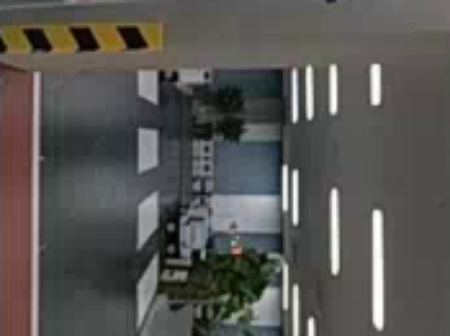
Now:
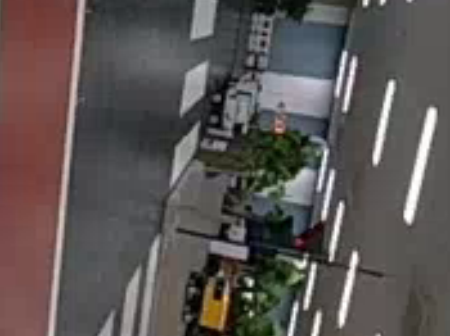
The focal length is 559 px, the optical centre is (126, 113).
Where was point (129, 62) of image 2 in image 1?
[85, 203]
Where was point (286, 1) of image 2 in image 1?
[221, 125]
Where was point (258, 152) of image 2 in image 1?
[219, 277]
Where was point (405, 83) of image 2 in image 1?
[344, 189]
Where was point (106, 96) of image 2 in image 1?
[66, 239]
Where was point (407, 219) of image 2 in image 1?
[377, 325]
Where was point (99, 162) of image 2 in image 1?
[65, 310]
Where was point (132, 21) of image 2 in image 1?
[83, 163]
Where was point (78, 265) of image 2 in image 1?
out of view
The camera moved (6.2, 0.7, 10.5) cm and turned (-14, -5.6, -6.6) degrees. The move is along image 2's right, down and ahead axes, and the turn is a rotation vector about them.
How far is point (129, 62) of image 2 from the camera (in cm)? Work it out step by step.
Match in image 1: (85, 203)
Lens distortion: small
With the camera's turn undone = (85, 203) rotated by (14, 5.6, 6.6) degrees = (138, 64)
Shift in x = 138 − 129 = 9 px, too small to triangulate
Depth by eye ≈ 421.6 cm
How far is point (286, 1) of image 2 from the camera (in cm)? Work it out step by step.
Match in image 1: (221, 125)
Lens distortion: small
With the camera's turn undone = (221, 125) rotated by (14, 5.6, 6.6) degrees = (287, 0)
Shift in x = 287 − 286 = 1 px, too small to triangulate
Depth by eye ≈ 1305.9 cm
